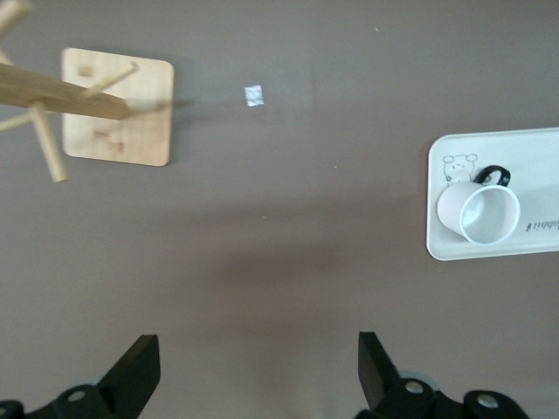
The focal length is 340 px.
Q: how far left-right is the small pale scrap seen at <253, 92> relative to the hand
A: 3.5 centimetres to the left to line up with the small pale scrap seen at <253, 92>.
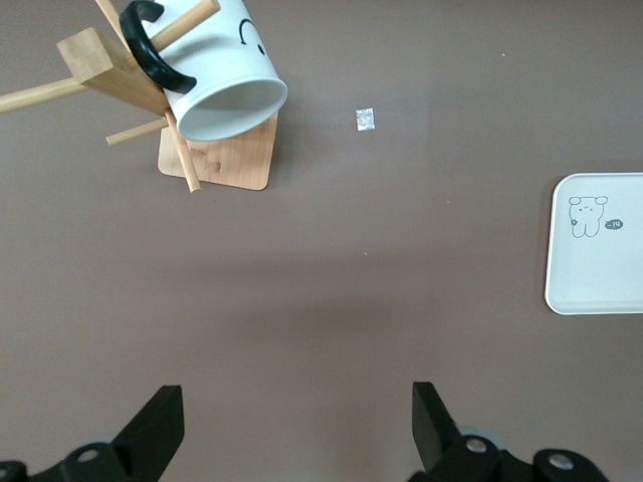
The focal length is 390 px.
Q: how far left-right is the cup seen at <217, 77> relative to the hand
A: 6.5 centimetres to the left to line up with the cup seen at <217, 77>.
